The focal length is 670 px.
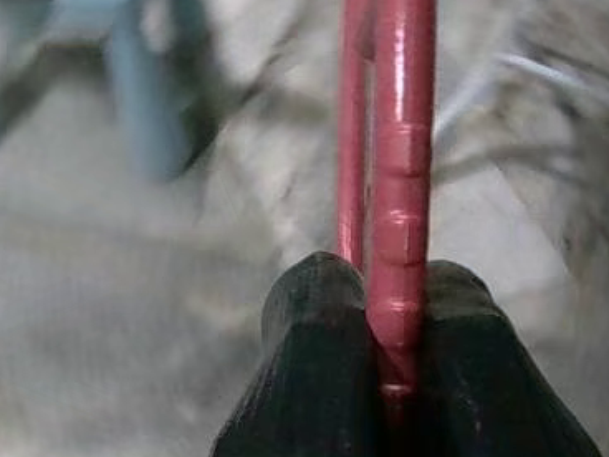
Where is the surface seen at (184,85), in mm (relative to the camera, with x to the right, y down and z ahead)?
(-172, -205, 971)

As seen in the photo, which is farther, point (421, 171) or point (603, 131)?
point (603, 131)

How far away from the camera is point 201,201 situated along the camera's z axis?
0.885 meters

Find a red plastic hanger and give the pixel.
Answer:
(398, 101)

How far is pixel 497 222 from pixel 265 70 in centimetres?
40.3

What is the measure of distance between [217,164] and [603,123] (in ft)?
1.915

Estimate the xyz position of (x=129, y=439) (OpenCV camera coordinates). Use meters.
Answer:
(-0.193, 0.233, 0.739)

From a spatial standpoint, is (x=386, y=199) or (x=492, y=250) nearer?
(x=386, y=199)

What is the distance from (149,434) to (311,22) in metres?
0.659

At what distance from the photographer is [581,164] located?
3.165 feet

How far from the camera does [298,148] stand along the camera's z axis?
36.98 inches

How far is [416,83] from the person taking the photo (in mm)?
69

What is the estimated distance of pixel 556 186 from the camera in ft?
3.089

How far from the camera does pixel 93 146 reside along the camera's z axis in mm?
908

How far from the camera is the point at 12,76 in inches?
37.30

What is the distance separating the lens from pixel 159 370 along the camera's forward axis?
2.553 ft

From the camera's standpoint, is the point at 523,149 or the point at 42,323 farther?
the point at 523,149

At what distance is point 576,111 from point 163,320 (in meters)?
0.684
